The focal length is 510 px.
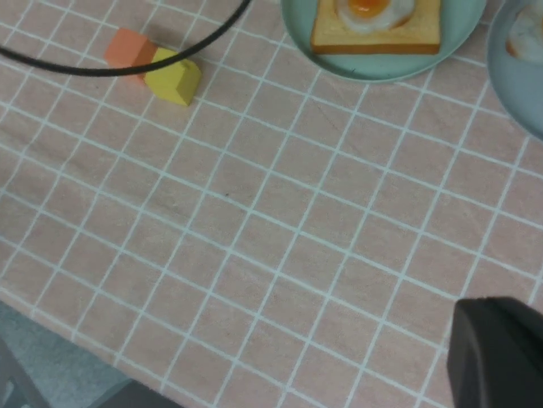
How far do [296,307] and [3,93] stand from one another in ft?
1.275

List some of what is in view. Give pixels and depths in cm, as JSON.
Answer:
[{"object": "checked cloth", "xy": [272, 226], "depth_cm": 45.4}]

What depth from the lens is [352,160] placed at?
455 mm

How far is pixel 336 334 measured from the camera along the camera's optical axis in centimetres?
41.7

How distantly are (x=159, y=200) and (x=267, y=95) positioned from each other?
14.2 centimetres

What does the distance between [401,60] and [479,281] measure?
208 mm

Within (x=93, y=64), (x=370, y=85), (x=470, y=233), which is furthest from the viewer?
(x=93, y=64)

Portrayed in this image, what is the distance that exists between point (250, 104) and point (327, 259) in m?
0.166

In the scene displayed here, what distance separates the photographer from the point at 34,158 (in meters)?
0.525

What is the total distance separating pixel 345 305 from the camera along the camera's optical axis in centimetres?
42.2

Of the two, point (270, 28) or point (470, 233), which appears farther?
point (270, 28)

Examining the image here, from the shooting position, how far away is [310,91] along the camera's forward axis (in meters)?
0.482

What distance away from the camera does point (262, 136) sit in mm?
479

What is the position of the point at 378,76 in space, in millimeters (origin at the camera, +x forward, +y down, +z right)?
(470, -116, 98)

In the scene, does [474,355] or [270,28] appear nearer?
[474,355]

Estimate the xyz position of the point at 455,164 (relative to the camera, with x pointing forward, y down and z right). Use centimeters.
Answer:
(43.5, -3.4, 15.6)

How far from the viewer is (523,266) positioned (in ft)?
1.320

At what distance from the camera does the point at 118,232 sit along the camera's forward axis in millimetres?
483
